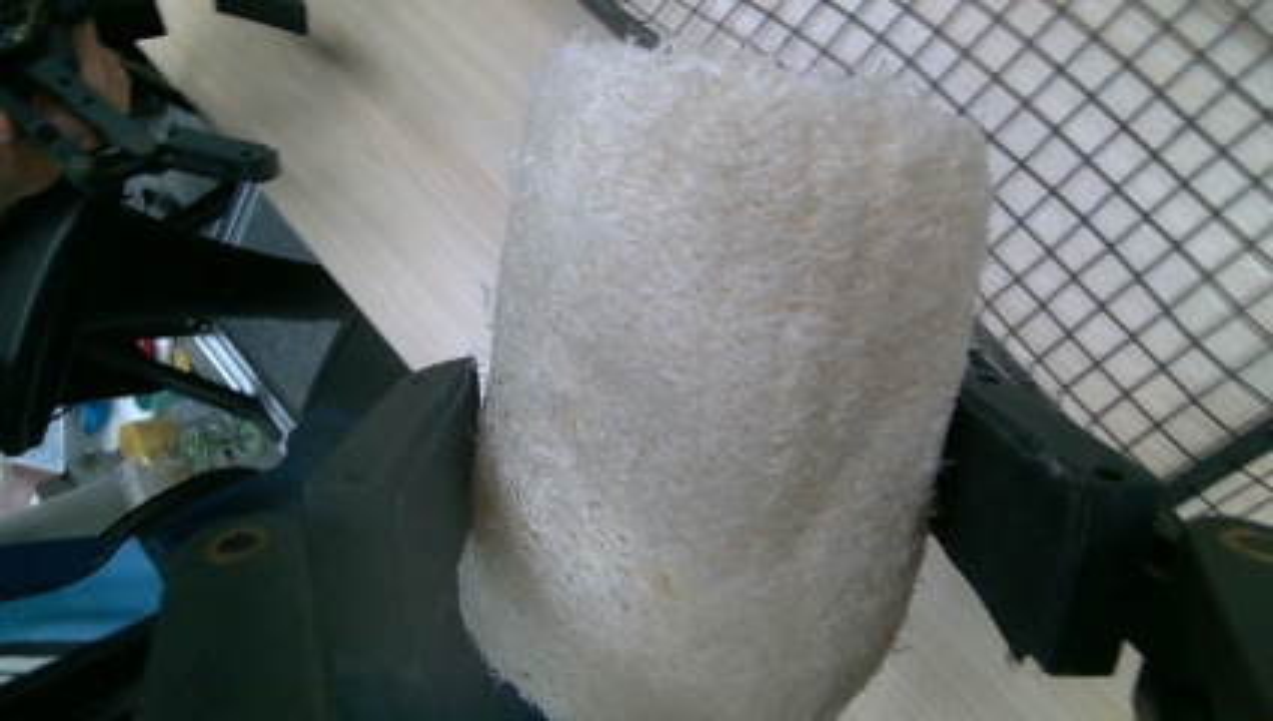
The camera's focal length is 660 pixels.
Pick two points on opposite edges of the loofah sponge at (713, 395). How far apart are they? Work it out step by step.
Real size ≈ 5.4 cm
Endpoints: (493, 366), (943, 426)
Size in pixels = sqrt((943 - 493)^2 + (426 - 366)^2) = 454 px
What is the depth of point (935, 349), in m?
0.07
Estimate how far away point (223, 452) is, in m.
1.36
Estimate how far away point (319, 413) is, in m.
0.47
